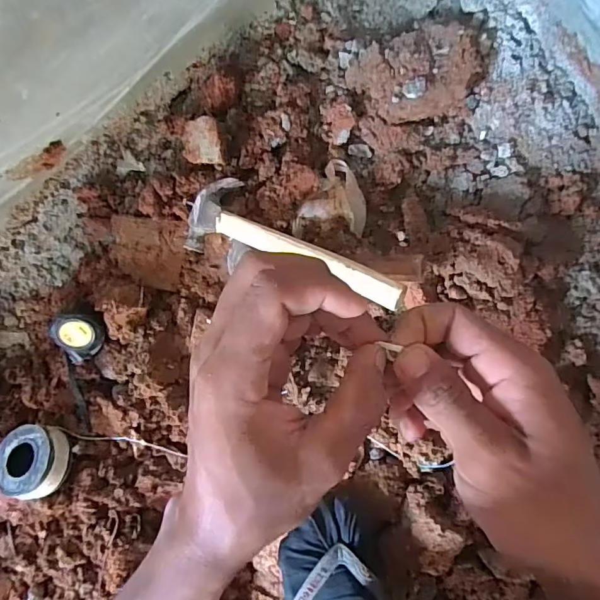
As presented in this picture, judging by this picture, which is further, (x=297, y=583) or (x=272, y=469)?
(x=297, y=583)

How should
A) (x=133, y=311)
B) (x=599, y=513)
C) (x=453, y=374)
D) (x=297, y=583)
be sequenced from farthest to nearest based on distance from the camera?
(x=133, y=311), (x=297, y=583), (x=453, y=374), (x=599, y=513)

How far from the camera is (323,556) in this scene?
0.508 metres

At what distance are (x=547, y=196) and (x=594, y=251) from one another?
79 millimetres

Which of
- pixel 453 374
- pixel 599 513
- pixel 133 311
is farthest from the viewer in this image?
pixel 133 311

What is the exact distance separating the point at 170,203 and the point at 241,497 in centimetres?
45.7

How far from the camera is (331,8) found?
567mm

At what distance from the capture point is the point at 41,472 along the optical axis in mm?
552

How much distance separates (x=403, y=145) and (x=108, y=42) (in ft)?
1.112

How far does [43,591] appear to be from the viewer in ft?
2.005

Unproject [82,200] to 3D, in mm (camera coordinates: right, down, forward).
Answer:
(-275, -126, 590)

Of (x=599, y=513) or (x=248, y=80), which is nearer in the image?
(x=599, y=513)

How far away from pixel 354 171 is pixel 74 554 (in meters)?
0.600

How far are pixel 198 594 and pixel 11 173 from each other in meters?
0.492

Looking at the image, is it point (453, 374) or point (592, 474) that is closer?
point (592, 474)

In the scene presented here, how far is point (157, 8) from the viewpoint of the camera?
0.460m

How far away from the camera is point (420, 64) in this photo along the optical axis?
0.528m

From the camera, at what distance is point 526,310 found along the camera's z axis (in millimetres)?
510

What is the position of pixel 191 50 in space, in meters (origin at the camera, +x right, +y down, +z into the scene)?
(-0.125, -0.288, 0.537)

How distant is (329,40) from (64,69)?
302 millimetres

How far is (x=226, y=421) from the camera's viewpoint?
191 millimetres

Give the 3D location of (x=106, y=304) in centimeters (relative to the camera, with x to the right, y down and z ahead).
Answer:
(-23.2, 0.6, 55.9)

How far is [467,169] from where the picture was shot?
545 mm
